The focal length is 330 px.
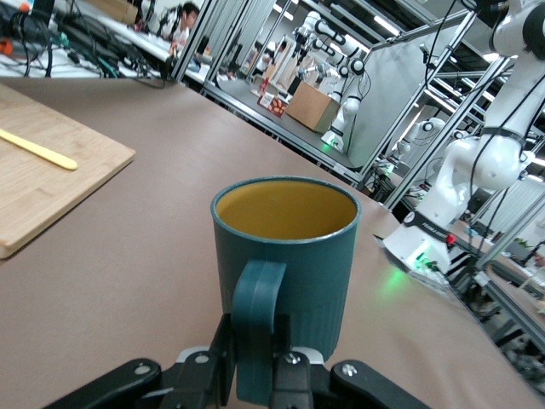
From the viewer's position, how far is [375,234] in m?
1.099

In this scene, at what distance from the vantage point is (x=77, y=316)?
0.283m

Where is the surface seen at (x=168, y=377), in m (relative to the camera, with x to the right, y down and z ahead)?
(-0.037, 0.059, 0.114)

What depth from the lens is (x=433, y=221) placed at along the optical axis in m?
0.921

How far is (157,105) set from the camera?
98.4 centimetres

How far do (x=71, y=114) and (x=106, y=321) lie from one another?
0.471 meters

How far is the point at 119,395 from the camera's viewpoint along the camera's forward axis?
0.319 ft

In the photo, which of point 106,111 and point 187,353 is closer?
point 187,353

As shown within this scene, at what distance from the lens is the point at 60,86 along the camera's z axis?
2.270 ft

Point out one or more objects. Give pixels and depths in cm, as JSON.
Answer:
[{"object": "cup", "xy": [289, 247], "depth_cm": 14.2}, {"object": "board", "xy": [34, 182], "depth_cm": 36.7}]

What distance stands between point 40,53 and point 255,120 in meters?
1.354

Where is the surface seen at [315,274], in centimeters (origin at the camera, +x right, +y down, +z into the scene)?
(1.8, 3.0, 15.0)

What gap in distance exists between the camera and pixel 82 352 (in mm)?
260

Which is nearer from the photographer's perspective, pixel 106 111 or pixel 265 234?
pixel 265 234

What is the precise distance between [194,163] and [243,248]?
633 mm

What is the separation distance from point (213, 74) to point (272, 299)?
83.09 inches

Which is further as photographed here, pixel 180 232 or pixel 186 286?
pixel 180 232

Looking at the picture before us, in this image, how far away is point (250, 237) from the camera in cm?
14.6
